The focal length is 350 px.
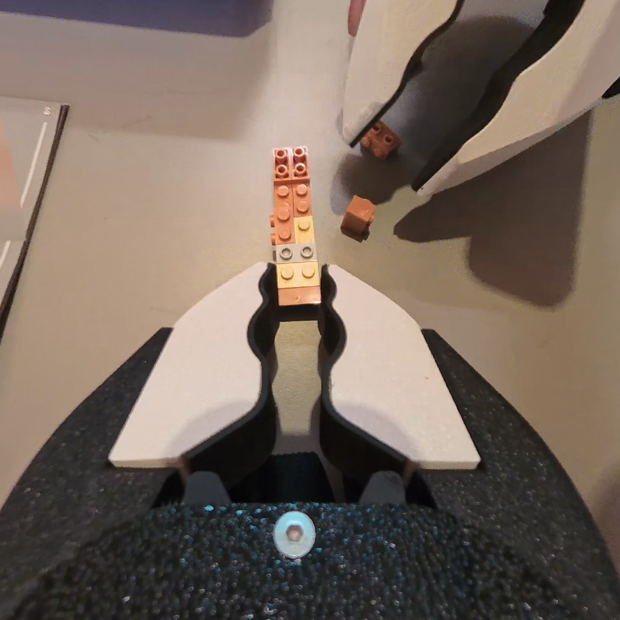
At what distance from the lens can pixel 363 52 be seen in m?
0.101

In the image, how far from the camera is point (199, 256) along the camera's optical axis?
0.148 m

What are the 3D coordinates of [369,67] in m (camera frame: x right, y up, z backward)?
(0.018, 0.073, -0.101)

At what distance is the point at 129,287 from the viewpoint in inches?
5.62

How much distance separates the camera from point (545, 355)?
0.496 feet

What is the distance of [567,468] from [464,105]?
0.170 metres

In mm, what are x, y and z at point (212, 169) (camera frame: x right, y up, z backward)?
(-45, 65, -156)

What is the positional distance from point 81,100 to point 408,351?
186 mm

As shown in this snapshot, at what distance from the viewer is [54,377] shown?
13.4cm

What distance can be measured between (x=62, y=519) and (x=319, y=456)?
0.096m

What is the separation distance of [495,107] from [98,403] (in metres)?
0.135

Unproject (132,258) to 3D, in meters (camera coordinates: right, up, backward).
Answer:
(-0.076, 0.023, -0.145)

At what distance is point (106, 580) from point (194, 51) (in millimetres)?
209

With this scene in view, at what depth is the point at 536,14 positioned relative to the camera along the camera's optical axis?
0.618ft

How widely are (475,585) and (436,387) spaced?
0.037m

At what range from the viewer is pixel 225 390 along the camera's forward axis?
0.075 meters

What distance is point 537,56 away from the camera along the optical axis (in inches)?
3.81

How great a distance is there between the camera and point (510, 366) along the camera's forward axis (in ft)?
0.490
